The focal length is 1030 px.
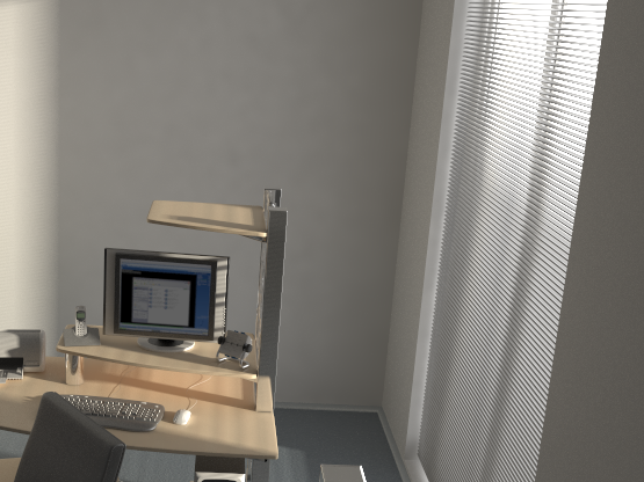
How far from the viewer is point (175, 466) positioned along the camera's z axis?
5217mm

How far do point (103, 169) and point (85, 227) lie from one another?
1.15 ft

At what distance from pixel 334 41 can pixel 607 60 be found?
9.55 feet

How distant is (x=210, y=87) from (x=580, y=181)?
3.02 m

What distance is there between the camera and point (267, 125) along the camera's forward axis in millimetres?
5758

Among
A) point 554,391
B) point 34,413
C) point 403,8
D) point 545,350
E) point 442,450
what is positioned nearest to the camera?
point 554,391

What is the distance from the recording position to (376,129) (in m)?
5.81

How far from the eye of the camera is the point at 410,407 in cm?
535

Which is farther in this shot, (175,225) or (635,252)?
(175,225)

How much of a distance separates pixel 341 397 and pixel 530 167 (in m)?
2.70

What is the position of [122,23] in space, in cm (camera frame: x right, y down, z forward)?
(-107, -117, 556)

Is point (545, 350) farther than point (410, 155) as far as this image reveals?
No

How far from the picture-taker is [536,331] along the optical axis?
11.7 feet

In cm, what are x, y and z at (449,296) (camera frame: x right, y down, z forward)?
(60, 26, 491)

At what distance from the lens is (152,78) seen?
5641 millimetres

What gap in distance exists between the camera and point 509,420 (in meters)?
3.81

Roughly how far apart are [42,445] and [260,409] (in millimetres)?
1101

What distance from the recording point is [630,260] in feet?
8.75

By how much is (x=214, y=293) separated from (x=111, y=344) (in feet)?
1.64

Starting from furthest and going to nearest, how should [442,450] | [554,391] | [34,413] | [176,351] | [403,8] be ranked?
[403,8] > [442,450] > [176,351] > [34,413] > [554,391]

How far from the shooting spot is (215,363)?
419 cm

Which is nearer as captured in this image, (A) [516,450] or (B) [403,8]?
(A) [516,450]

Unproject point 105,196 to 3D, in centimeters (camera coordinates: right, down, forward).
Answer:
(-122, -25, 576)
